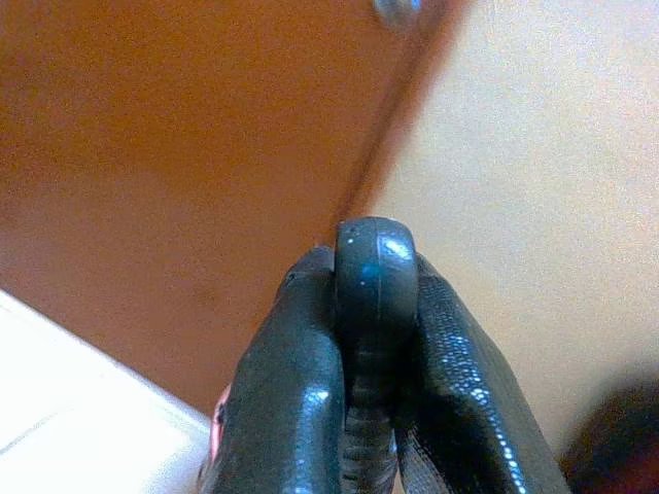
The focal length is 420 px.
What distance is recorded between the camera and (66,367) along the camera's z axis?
0.889m

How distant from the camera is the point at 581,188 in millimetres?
511

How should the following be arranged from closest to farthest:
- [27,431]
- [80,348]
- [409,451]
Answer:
[409,451] → [27,431] → [80,348]

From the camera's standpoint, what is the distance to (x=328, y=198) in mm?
637

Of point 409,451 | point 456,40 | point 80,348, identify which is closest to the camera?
point 409,451

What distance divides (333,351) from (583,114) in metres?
0.545

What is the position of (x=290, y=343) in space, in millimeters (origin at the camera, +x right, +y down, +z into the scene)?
(-6, 15, 61)

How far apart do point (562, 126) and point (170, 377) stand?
834 millimetres

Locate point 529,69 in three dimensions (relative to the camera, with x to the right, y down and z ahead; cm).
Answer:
(23.7, -20.6, 49.3)

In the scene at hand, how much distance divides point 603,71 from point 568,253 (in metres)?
0.220

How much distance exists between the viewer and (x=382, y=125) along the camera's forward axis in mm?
574

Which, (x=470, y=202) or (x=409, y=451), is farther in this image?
(x=470, y=202)

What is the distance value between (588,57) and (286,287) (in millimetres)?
540

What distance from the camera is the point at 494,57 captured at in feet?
1.649

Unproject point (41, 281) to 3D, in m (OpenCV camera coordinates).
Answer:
(-0.637, 0.088, 0.905)

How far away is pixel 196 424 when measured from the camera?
882 millimetres

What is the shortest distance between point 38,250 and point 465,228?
34.50 inches

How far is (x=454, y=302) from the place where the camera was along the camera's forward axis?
2.76 inches

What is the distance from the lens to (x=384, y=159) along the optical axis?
58.8 cm

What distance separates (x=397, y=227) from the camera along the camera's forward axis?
7.5 cm

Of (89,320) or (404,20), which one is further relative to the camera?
(89,320)

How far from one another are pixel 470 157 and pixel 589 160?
0.138 m

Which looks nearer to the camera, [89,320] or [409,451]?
[409,451]
